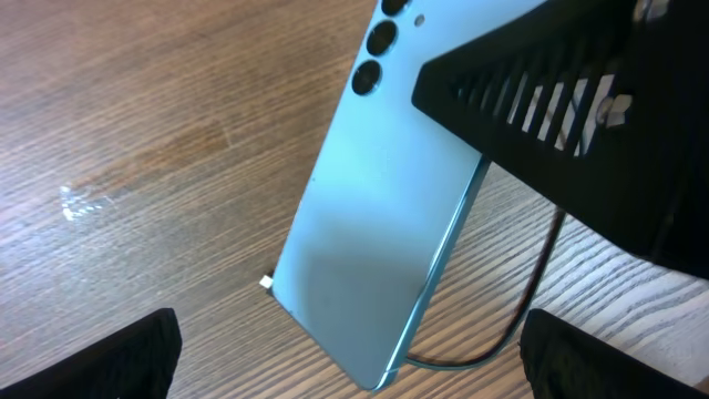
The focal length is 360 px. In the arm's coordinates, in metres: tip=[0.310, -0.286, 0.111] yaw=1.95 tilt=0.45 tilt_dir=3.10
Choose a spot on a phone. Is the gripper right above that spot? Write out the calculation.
Phone: at (397, 176)
Where the gripper would land: (331, 287)
Error right in the picture: about 0.020 m
Error up in the picture: about 0.042 m
Picture right, in the arm's axes = (cos(yaw), sin(yaw)) = (cos(1.95), sin(1.95)) = (-0.370, 0.929)
Picture up, in the arm's axes = (-sin(yaw), cos(yaw)) = (-0.929, -0.370)
Move = error right * picture right + error up * picture up = 0.020 * (-0.370, 0.929) + 0.042 * (-0.929, -0.370) = (-0.046, 0.003) m
New position = tip + move = (0.310, -0.286) + (-0.046, 0.003) = (0.264, -0.283) m
Length of the move = sqrt((-0.046)^2 + 0.003^2) = 0.046 m
Lined up (within 0.02 m)? 0.046 >= 0.02, so no
